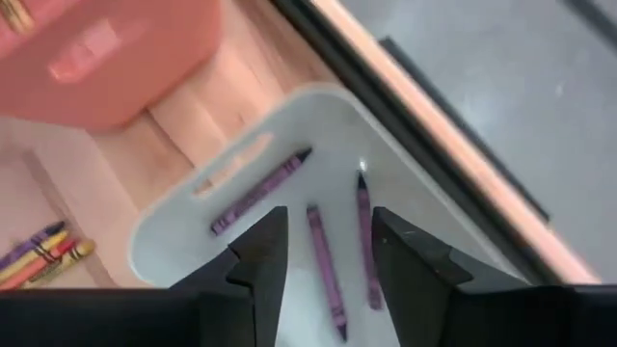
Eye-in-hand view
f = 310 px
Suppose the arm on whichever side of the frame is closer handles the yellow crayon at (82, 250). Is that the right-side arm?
No
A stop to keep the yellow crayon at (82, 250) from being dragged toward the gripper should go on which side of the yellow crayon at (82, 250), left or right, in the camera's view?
Right
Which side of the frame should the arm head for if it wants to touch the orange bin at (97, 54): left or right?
Left
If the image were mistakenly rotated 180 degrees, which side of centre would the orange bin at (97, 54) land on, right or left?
Right
